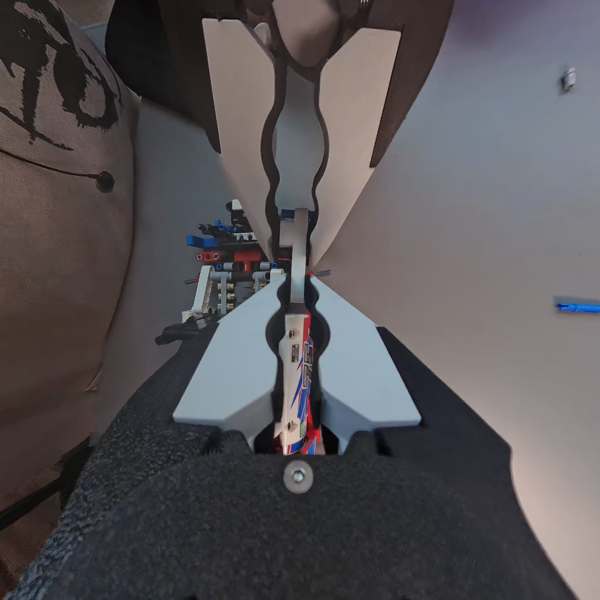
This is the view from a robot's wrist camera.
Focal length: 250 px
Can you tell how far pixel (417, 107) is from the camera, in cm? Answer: 18.6 cm
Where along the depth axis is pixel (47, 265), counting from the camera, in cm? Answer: 19.2 cm
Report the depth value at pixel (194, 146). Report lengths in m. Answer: 0.239 m
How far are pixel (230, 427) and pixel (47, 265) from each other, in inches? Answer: 8.9 in
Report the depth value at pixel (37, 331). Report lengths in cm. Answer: 19.9 cm
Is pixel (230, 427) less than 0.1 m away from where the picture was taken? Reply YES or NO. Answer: YES
